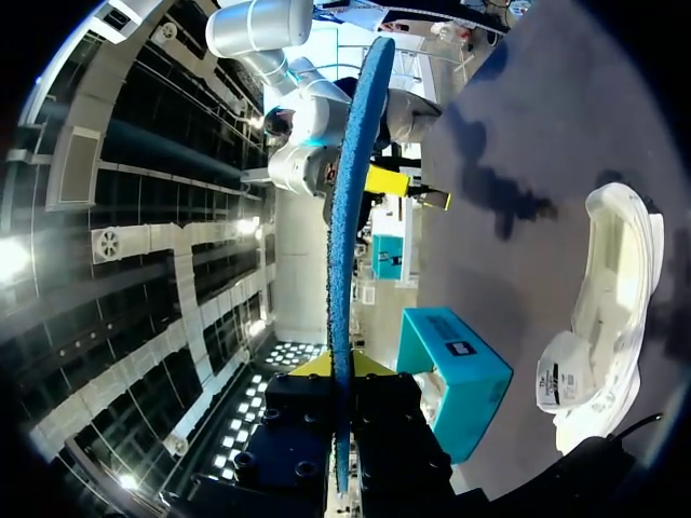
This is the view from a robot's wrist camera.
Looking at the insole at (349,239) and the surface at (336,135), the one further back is the surface at (336,135).
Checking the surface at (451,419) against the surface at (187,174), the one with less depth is the surface at (451,419).
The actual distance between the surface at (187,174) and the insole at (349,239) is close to 6.43 meters.
